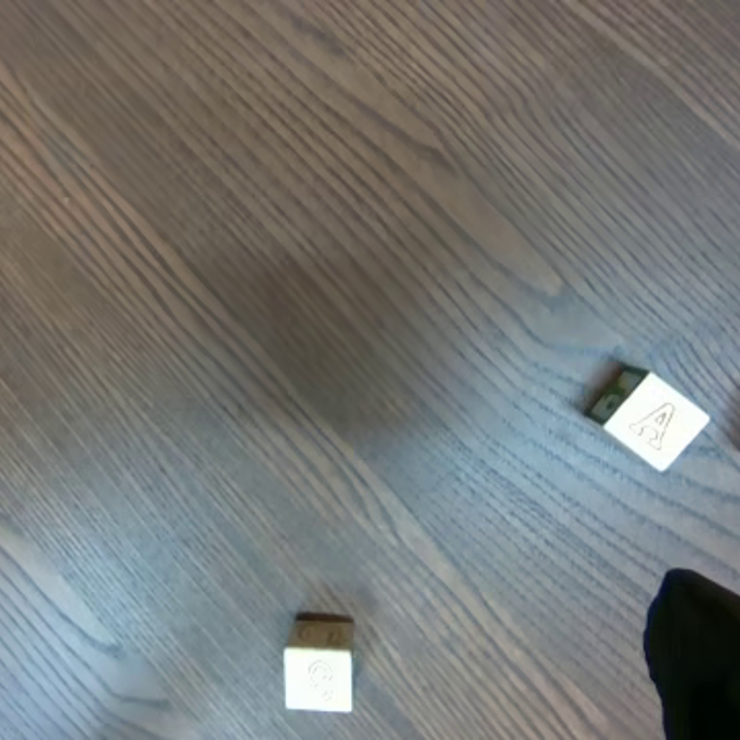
[request] how far is the stray cube at pixel (317, 654) off the gripper centerline, left or right?
[reply] Something like 0.5 inches to the right.
[request] How far ahead of the fingertips is the stray cube at pixel (317, 654), measured along the gripper's pointing direction?
[reply] 5.6 inches along the approach axis.
[request] how far up or down should you move the gripper, in its own frame, to line up on the stray cube at pixel (317, 654)?
[reply] Go 6.9 inches down.
